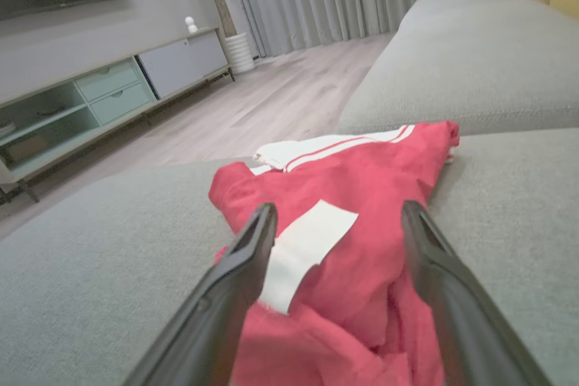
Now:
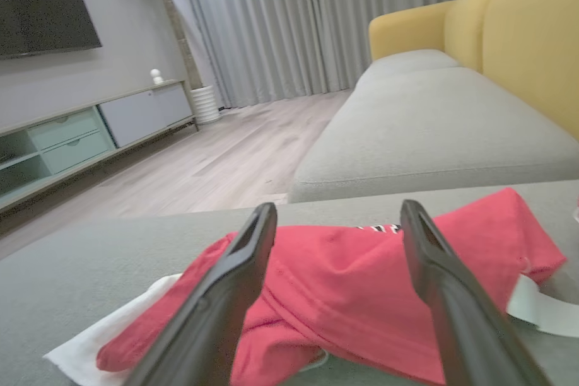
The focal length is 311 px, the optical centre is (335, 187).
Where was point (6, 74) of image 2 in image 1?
[48, 26]
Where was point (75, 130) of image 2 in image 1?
[117, 82]
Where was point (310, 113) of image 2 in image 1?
[348, 59]
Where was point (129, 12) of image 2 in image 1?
out of view
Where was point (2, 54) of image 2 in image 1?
[42, 6]
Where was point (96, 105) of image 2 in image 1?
[134, 55]
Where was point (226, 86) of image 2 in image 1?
[260, 34]
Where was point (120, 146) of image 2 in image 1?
[160, 97]
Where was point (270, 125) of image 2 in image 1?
[306, 74]
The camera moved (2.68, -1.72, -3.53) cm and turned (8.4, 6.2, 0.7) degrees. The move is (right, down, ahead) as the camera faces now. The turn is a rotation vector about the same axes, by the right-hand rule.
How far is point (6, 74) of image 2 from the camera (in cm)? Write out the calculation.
Same point in image 1: (48, 26)
Lens distortion: too large to triangulate
Depth by eye ≈ 180.0 cm
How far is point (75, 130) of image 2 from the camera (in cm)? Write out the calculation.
Same point in image 1: (117, 82)
Lens distortion: small
Without the rotation = (117, 82) rotated by (-8.4, -6.2, -0.7) degrees = (72, 127)
Parallax in x = 72 − 75 = -3 px, too small to triangulate
Depth by eye ≈ 187.0 cm
